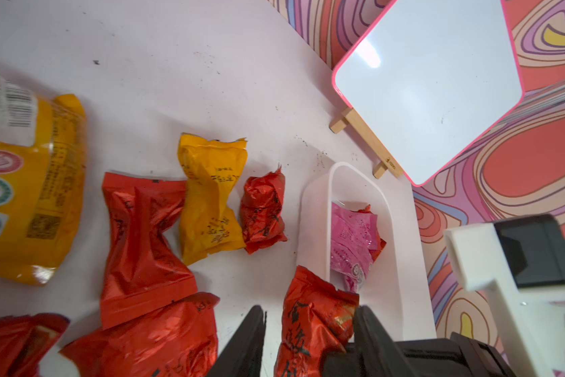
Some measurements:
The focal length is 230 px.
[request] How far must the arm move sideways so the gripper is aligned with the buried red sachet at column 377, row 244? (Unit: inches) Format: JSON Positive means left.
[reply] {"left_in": -4.1}
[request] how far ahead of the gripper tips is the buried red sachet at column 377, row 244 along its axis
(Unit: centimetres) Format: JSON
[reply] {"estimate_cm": 21.0}
